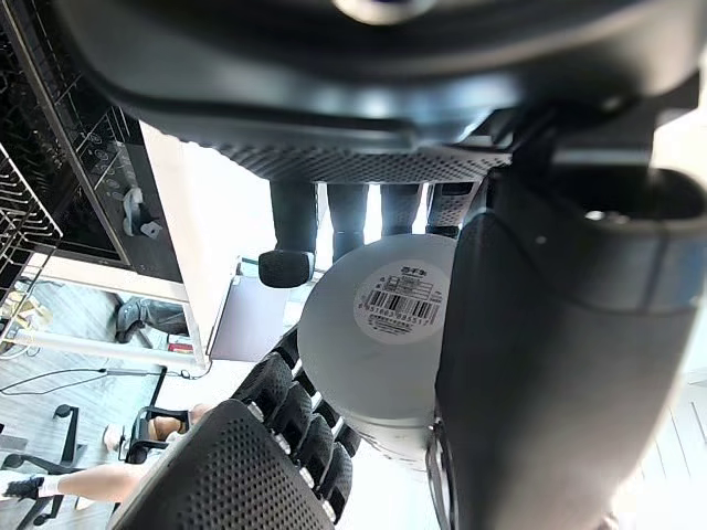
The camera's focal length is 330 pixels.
1. What's farther from the viewpoint: the spot at pixel (158, 154) or the spot at pixel (391, 44)?
A. the spot at pixel (391, 44) B. the spot at pixel (158, 154)
B.
2. Checking: how far is the spot at pixel (304, 126) from my camera right now?
A. 5.2 centimeters B. 2.6 centimeters
A.
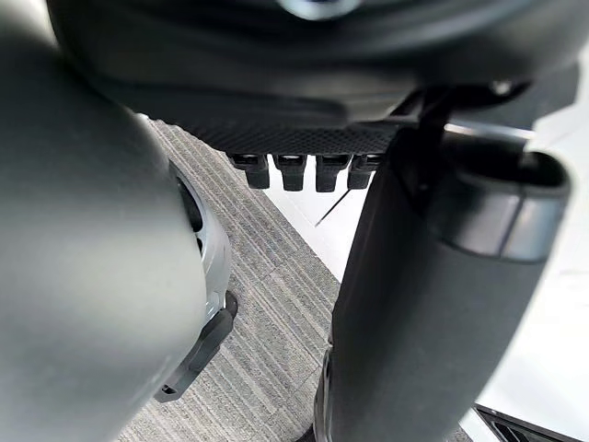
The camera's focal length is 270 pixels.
3. What's farther from the viewpoint: the spot at pixel (215, 178) or the spot at pixel (555, 348)?
A. the spot at pixel (555, 348) B. the spot at pixel (215, 178)
B.
4. Checking: how far is the spot at pixel (299, 139) from my camera right now?
A. 7.5 centimeters B. 21.9 centimeters C. 12.8 centimeters
A.
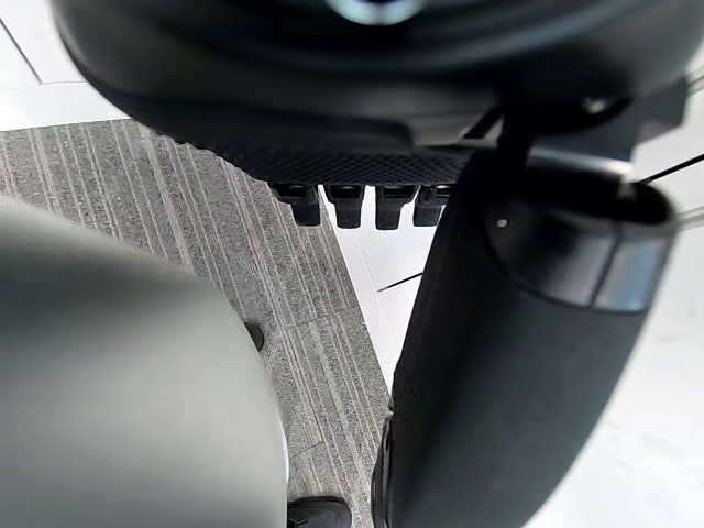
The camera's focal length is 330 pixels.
5. What's farther from the viewpoint: the spot at pixel (48, 322) or the spot at pixel (306, 400)?
A. the spot at pixel (48, 322) B. the spot at pixel (306, 400)
B.
6. Checking: how far is the spot at pixel (218, 442) from my camera right now?
A. 20.6 centimeters B. 4.3 centimeters C. 9.4 centimeters
C.
